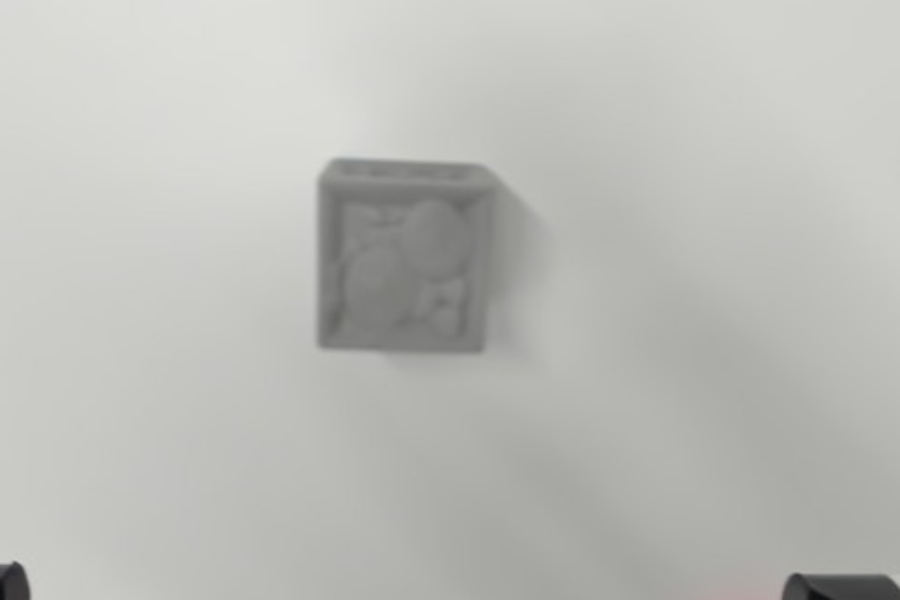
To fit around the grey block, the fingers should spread 5 centimetres.
